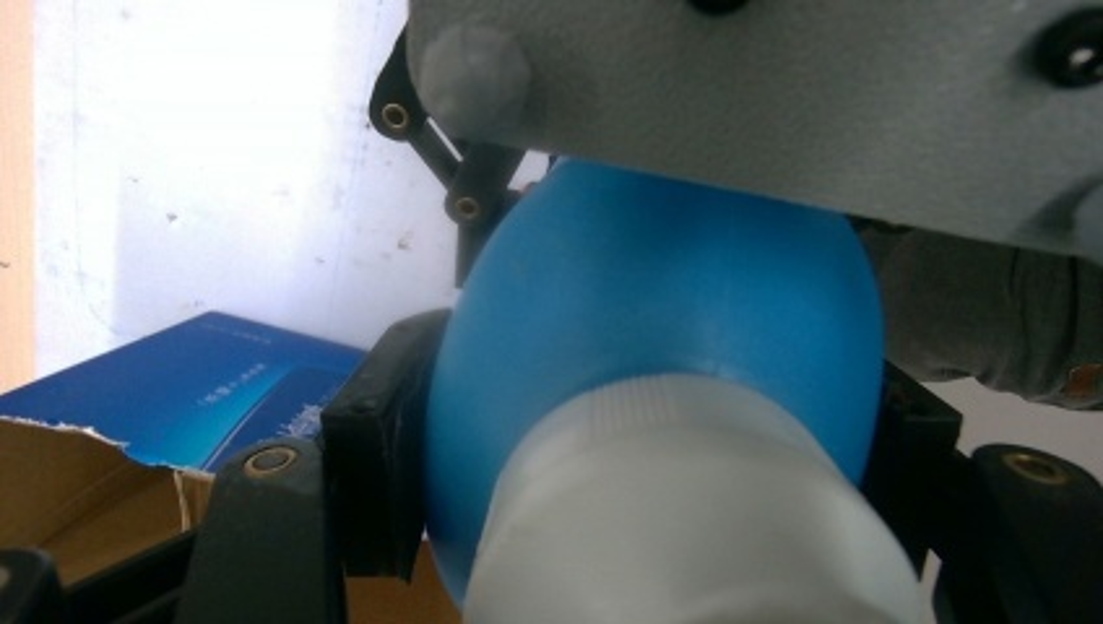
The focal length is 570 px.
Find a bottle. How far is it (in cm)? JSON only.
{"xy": [664, 292], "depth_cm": 6.7}
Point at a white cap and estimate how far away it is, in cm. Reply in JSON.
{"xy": [680, 513], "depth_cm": 4.8}
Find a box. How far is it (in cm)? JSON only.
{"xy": [123, 427], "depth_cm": 24.7}
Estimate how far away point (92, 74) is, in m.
0.347
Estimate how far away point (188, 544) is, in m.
0.066
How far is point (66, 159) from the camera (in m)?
0.363
